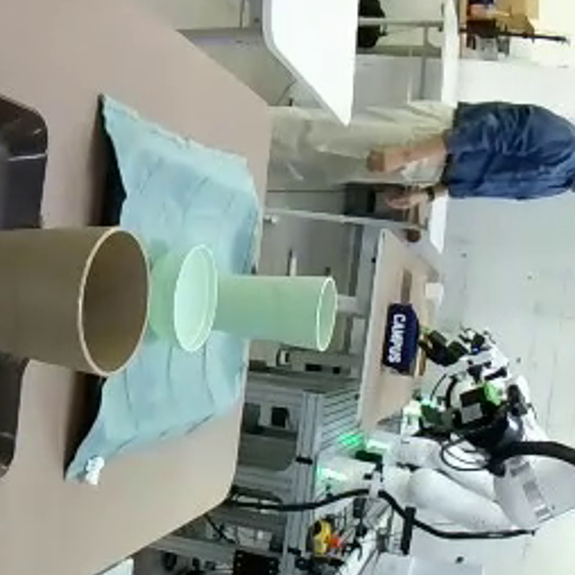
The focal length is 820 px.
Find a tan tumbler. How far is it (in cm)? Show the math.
Position in the image: (46, 295)
Edges: (14, 232), (14, 354)
Apparent size = 354 − 232 = 122 px
Actual size ≈ 7.1 cm
Distance from the camera = focal length × actual size / apparent size = 820 × 7.1 / 122 = 47.7 cm
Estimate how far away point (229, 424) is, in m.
1.19
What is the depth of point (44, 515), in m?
0.75
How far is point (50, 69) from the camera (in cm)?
65.2
